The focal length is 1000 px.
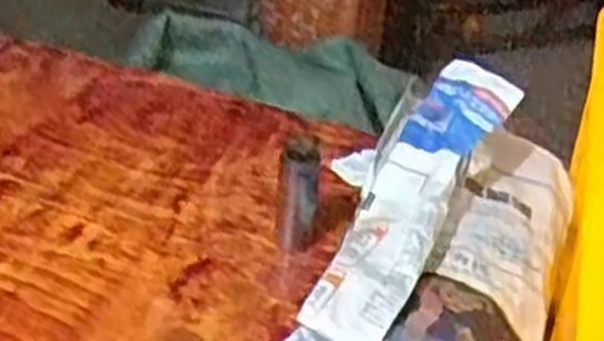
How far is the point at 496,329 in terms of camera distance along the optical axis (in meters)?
0.534

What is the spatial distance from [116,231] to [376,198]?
17.6cm

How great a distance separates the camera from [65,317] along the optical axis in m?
0.575

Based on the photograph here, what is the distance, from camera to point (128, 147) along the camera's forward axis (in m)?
0.733

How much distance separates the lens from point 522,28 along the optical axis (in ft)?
7.786

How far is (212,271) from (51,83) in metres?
0.265

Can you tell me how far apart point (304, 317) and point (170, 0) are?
1.671 meters

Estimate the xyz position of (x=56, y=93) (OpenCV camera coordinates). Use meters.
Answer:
(-0.193, -0.060, 0.785)

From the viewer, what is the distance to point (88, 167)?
2.318 ft

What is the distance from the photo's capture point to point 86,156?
0.718m

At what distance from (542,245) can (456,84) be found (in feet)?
0.379

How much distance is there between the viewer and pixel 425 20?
2270 mm

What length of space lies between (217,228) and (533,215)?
204 mm

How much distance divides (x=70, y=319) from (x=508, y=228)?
267mm

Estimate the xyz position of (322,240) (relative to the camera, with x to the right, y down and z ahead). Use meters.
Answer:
(0.013, 0.044, 0.638)

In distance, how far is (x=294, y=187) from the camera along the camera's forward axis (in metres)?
0.614

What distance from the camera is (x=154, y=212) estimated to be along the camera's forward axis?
66.8 centimetres

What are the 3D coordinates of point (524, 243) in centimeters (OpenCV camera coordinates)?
(13.6, 4.4, 61.5)
